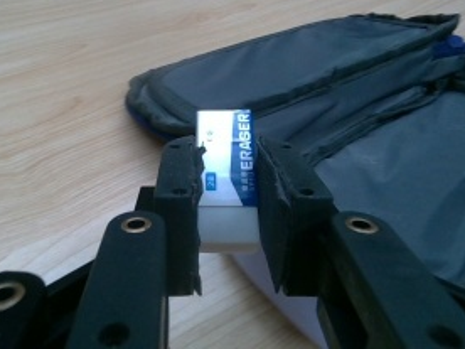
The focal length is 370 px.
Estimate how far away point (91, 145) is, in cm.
21.8
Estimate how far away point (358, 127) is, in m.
0.219
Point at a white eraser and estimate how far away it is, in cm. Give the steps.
Location: (228, 231)
Edge pixels: (226, 110), (228, 251)
Size in pixels = sqrt((228 - 226)^2 + (251 - 110)^2) = 141 px
Actual size ≈ 3.7 cm
Distance = focal length * actual size / size in pixels = 370 * 3.7 / 141 = 9.7 cm
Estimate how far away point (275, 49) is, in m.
0.243
